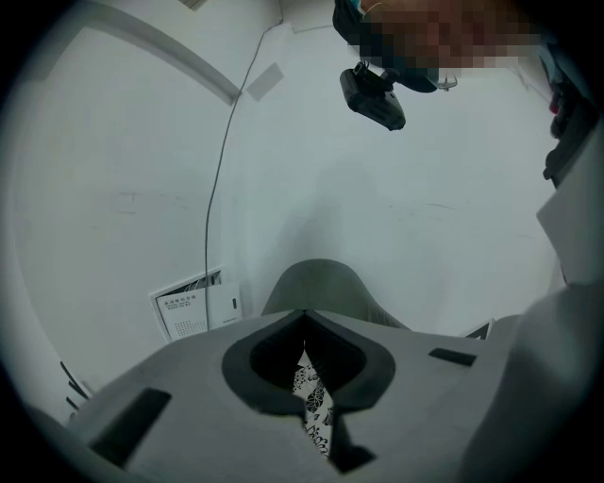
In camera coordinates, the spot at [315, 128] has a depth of 49 centimeters.
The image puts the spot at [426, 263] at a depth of 45 centimeters.
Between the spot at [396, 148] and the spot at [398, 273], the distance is 47 centimeters.
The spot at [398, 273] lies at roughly 48 centimeters from the camera.
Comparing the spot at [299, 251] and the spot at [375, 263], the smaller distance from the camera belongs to the spot at [375, 263].
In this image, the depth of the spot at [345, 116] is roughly 45 centimeters.
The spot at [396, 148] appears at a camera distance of 42 centimeters.
